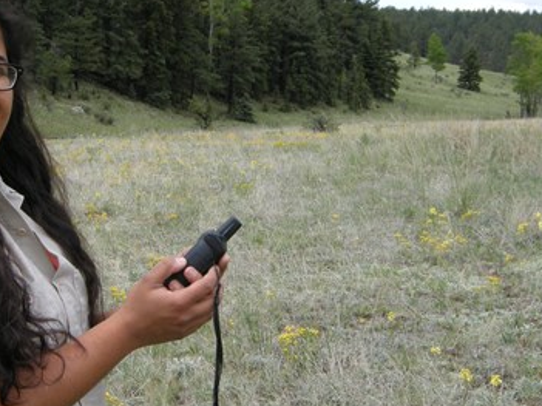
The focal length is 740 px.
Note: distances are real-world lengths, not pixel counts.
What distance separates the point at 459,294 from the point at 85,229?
3.51 meters

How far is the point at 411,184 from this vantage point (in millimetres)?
8234

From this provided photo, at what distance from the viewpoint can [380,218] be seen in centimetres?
696

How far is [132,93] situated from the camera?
145 feet

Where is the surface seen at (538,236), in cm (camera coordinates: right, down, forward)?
(214, 27, 625)

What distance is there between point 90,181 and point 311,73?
46.6 m

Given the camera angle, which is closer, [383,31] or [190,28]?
[190,28]

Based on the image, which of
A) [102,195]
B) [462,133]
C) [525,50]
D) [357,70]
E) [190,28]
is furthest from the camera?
[525,50]

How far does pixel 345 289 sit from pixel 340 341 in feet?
3.11

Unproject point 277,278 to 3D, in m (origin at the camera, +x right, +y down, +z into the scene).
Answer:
(0.04, 0.53, 5.24)

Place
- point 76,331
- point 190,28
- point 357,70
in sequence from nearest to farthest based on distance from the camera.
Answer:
point 76,331 < point 190,28 < point 357,70

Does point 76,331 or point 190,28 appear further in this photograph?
point 190,28

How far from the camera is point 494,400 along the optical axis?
11.3ft

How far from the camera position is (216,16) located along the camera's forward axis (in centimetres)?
4865

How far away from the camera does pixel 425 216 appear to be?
23.0ft

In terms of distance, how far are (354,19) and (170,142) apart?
54656 millimetres

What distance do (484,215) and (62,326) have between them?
577 cm

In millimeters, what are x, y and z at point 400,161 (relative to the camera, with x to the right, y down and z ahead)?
(1624, -529, 9582)

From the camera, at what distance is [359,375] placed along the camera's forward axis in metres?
3.67

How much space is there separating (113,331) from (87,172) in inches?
351

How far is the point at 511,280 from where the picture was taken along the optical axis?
5.24 meters

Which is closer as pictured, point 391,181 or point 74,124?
point 391,181

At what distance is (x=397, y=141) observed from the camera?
1083 centimetres
